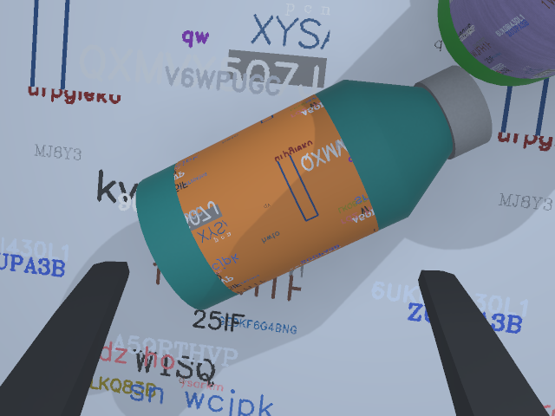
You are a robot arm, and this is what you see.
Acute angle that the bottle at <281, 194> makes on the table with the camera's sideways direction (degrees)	26
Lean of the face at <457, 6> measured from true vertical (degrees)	0
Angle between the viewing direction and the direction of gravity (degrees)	6
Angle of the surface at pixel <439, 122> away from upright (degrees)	59
